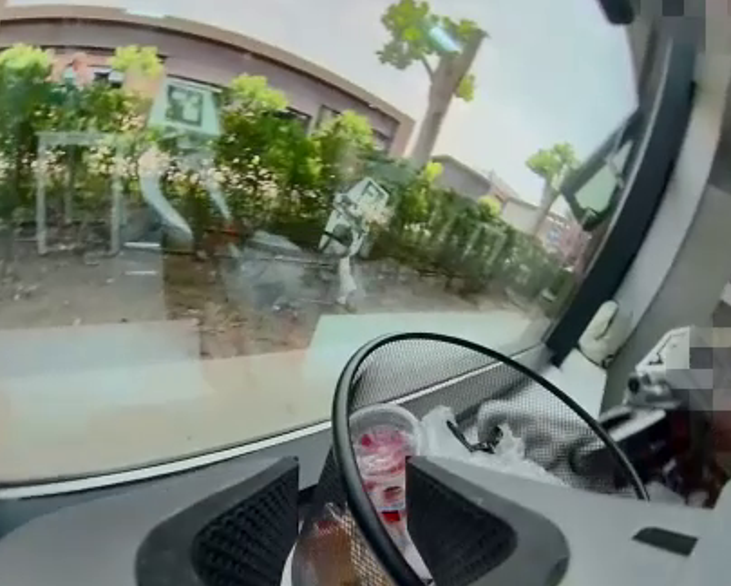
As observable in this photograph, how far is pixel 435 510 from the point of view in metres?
0.067

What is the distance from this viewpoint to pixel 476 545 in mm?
49

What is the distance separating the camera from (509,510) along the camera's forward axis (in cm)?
4.7

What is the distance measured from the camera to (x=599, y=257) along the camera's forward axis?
86.4cm

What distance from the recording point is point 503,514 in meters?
0.046

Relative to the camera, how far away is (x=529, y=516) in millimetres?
43

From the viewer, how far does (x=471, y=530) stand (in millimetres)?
52
